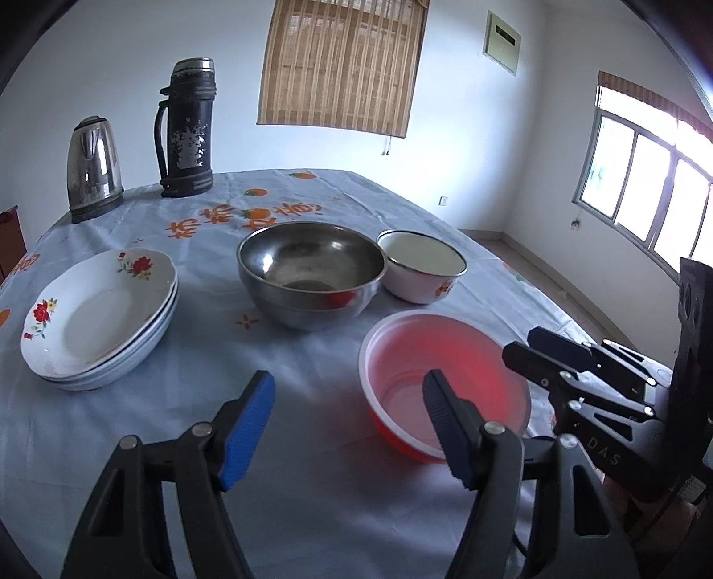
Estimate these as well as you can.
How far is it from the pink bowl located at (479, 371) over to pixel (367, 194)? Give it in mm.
545 mm
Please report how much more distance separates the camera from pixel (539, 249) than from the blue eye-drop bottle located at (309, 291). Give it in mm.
No blue eye-drop bottle in view
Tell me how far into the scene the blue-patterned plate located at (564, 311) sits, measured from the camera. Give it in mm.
Blue-patterned plate not visible
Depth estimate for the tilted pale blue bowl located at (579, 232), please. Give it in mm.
Not in view
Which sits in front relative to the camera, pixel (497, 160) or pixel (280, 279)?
Pixel (280, 279)
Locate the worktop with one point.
(312, 512)
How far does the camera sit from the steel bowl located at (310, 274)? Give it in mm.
268 mm
